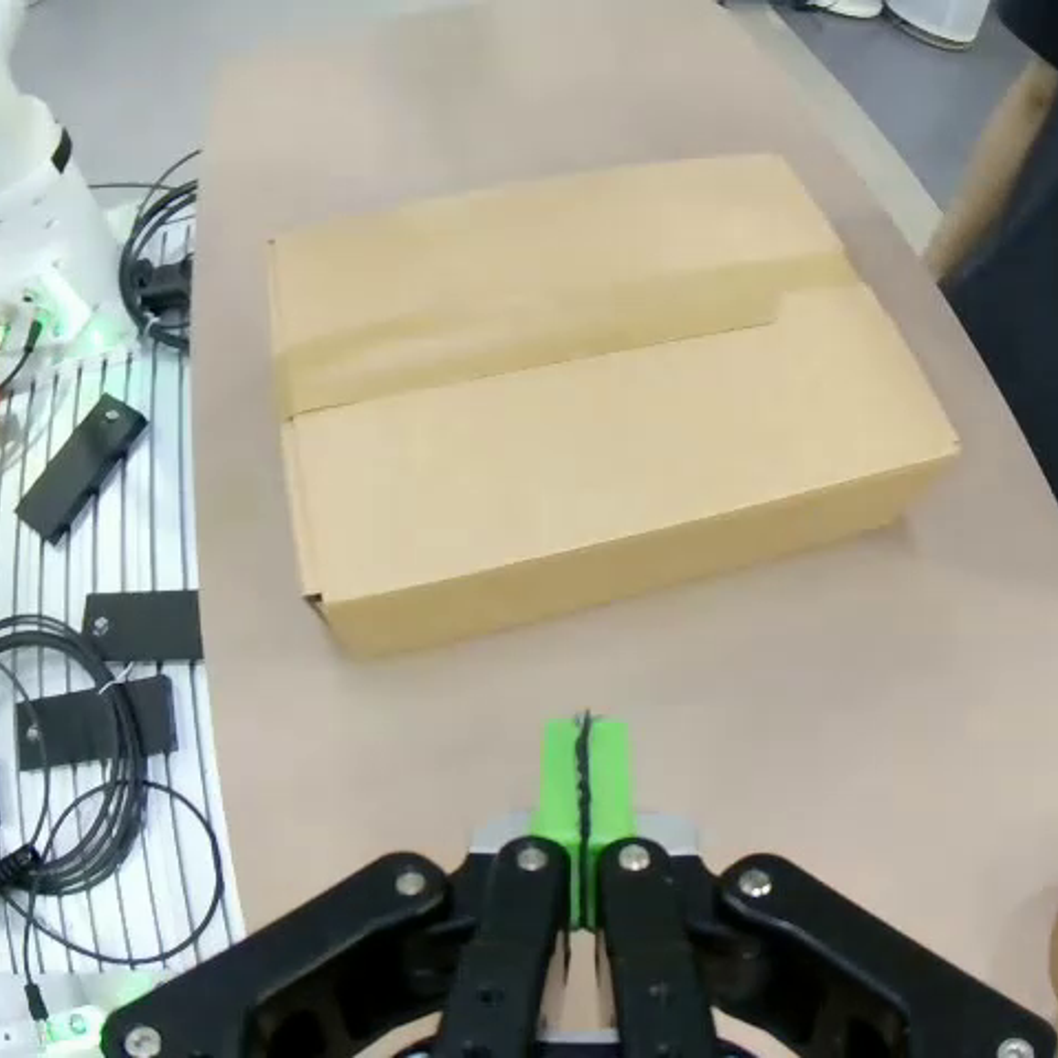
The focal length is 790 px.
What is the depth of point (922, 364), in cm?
54.3
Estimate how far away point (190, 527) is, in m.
0.641
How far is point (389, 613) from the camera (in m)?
0.379
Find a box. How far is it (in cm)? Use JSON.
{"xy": [488, 494], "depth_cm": 37.3}
